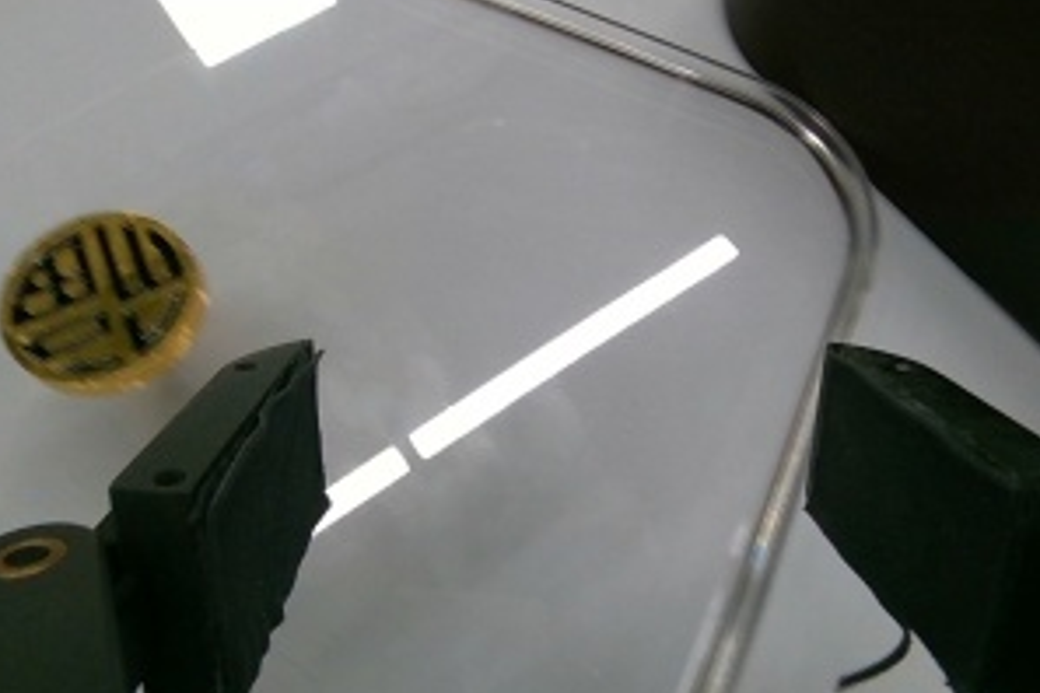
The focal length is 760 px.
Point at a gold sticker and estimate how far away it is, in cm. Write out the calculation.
Position in the image: (99, 302)
Opposite edges: (33, 372), (172, 233)
Apparent size = sqrt((172 - 33)^2 + (372 - 233)^2) = 197 px
True size ≈ 3.3 cm
Distance = focal length * true size / apparent size = 760 * 3.3 / 197 = 12.7 cm
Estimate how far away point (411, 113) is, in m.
0.188
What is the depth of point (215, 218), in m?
0.176
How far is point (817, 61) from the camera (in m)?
0.175
